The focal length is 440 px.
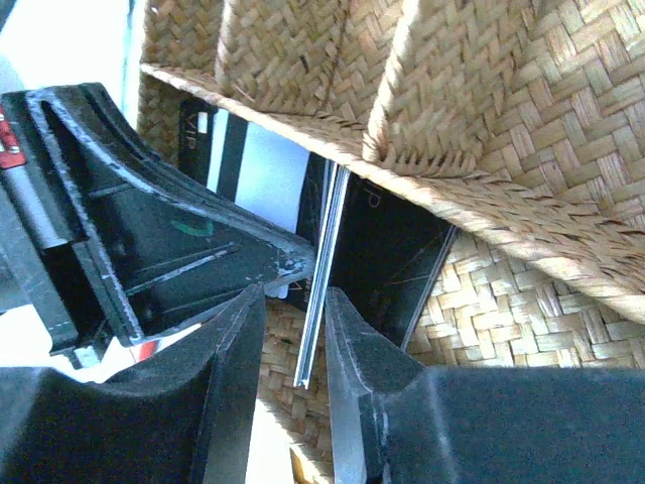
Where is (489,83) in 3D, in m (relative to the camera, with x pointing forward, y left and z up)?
(0.139, -0.053, 0.050)

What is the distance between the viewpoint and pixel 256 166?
8.38 inches

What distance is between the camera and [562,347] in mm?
141

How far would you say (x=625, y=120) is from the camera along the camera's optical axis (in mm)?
125

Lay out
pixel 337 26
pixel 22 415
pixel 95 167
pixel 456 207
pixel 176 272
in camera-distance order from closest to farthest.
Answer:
pixel 22 415 < pixel 456 207 < pixel 95 167 < pixel 176 272 < pixel 337 26

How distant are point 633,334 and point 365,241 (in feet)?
0.32

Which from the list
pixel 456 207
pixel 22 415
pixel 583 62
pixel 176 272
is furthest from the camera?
pixel 176 272

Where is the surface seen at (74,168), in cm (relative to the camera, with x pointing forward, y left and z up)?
(14.7, 8.6, 2.5)

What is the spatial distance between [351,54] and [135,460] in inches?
7.40

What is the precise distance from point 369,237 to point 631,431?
159 millimetres

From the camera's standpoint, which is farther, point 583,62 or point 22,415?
point 583,62

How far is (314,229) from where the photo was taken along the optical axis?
0.20 meters

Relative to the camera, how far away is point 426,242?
17.2 centimetres

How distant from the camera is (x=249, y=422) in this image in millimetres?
114

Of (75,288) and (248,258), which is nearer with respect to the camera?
(75,288)

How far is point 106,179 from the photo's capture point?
0.515 feet

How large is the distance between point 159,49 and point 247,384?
0.19 meters

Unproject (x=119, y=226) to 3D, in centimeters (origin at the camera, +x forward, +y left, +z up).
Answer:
(16.5, 7.8, 0.6)

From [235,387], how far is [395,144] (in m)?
0.08

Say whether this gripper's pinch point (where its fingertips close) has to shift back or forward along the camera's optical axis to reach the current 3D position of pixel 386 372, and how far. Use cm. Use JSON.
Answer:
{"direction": "back", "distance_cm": 7.3}

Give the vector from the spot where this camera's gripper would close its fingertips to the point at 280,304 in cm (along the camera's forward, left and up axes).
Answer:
(7.4, 1.2, -1.4)

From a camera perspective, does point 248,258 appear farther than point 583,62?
Yes

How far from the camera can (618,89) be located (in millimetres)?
126

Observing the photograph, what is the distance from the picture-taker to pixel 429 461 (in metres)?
0.03

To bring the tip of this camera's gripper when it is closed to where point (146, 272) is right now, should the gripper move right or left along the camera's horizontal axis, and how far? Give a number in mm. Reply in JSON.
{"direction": "left", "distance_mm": 61}

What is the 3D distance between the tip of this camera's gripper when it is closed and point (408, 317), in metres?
0.06

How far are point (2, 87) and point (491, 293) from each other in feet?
0.61
